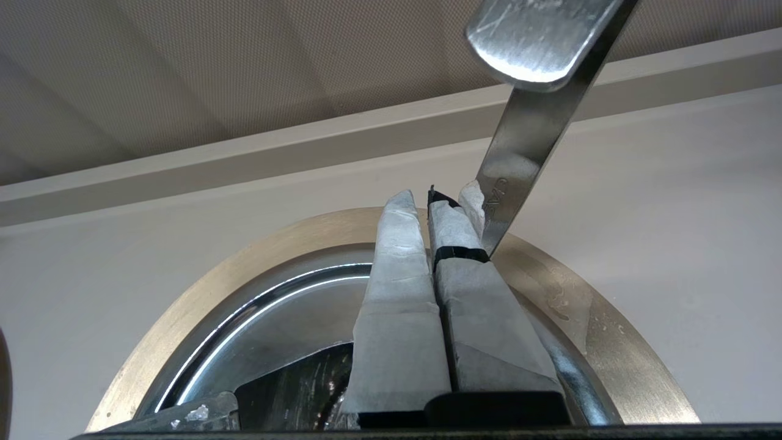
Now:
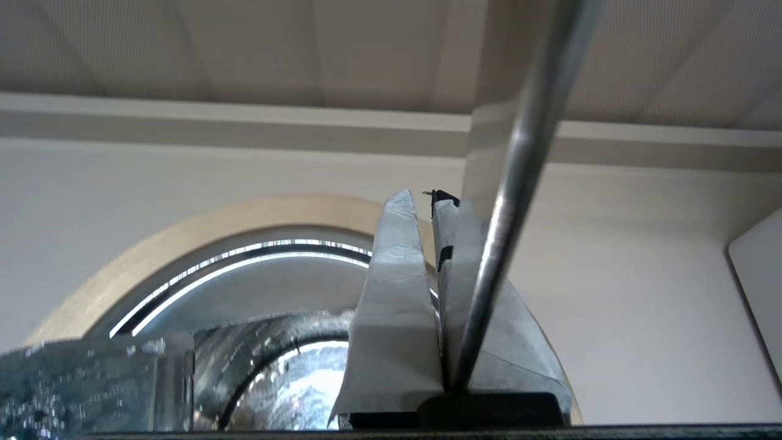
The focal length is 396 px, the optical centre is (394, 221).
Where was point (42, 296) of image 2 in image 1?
[109, 362]
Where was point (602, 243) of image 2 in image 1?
[696, 201]
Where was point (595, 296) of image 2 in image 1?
[698, 270]
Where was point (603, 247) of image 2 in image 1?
[698, 205]
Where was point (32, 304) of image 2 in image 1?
[103, 371]
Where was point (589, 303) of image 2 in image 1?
[692, 281]
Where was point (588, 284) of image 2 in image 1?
[686, 257]
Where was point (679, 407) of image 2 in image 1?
out of view
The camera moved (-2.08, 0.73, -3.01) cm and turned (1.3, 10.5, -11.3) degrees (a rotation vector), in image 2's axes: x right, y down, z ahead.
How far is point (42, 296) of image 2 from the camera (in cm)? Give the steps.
Same point in image 1: (109, 362)
Lens distortion: small
Corrected for the turn = (109, 362) rotated by (-1.3, -10.5, 11.3) degrees = (-52, 321)
Shift in x = -52 - 42 = -94 px
Pixels from centre = -52 - 394 = -446 px
Depth = (focal length · move right - pixels from centre · move ahead) / shift = (396 · (-2.08) - (-446) · (-3.01)) / (-94) = (-823.68 - 1342.46) / (-94) = -2166.14 / (-94) = 23.0 cm
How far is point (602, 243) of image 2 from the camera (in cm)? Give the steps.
Same point in image 1: (696, 201)
Lens distortion: small
Corrected for the turn = (696, 201) rotated by (-1.3, -10.5, 11.3) degrees = (592, 258)
Shift in y = 258 - 243 = 15 px
Pixels from centre = 258 - 221 = 37 px
Depth = (focal length · move down - pixels from centre · move ahead) / shift = (396 · 0.73 - 37 · (-3.01)) / 15 = (289.08 - (-111.37)) / 15 = 400.45 / 15 = 26.7 cm
